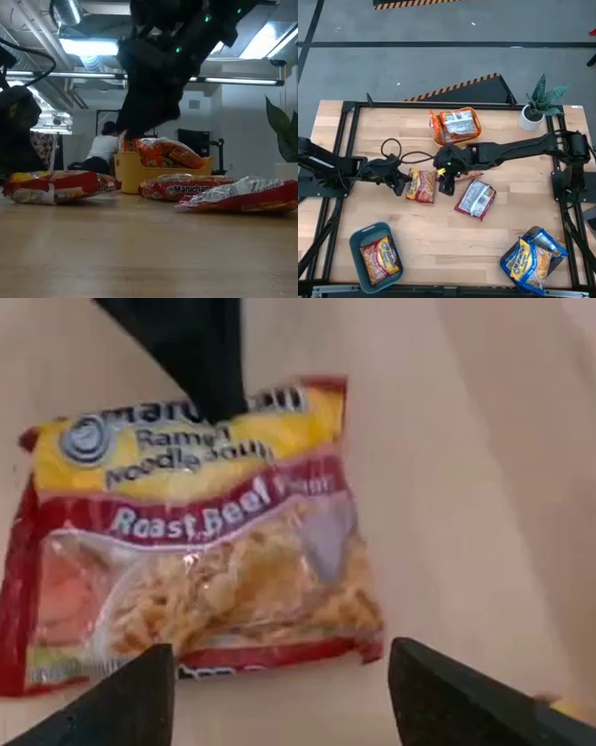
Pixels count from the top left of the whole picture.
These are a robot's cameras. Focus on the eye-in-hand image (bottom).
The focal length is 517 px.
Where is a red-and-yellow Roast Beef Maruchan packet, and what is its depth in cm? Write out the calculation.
Location: (190, 538)
Edges: (10, 551), (358, 517)
Size in pixels = √((358 - 10)² + (551 - 517)²) = 350 px
Actual size ≈ 14.8 cm
Depth = focal length · actual size / size in pixels = 517 · 14.8 / 350 = 21.9 cm
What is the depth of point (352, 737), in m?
0.191
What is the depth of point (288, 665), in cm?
19.9
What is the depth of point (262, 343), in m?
0.243
